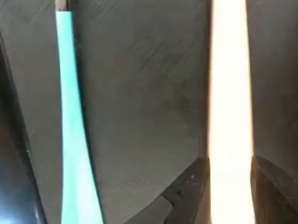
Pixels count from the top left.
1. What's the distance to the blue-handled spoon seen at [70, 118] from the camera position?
4.9 inches from the camera.
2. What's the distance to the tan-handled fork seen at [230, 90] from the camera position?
4.3 inches from the camera.
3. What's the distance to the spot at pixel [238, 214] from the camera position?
4.4 inches from the camera.
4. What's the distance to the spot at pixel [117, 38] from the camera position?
4.6 inches from the camera.
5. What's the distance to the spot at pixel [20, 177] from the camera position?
5.2 inches from the camera.
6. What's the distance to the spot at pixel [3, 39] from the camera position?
4.7 inches from the camera.
